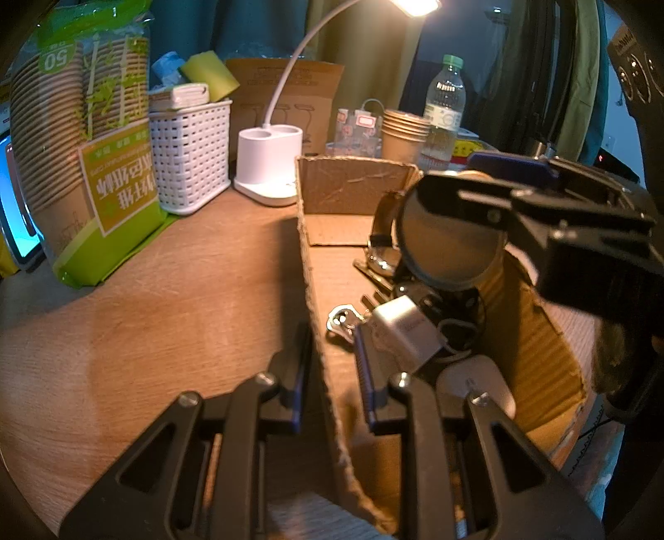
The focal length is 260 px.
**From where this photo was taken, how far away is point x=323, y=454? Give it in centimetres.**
Approximately 10.5 cm

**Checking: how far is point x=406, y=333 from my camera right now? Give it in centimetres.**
Approximately 13.1 cm

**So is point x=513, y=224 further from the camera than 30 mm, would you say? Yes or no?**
Yes

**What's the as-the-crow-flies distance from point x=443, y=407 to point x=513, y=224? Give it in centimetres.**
Approximately 6.4 cm

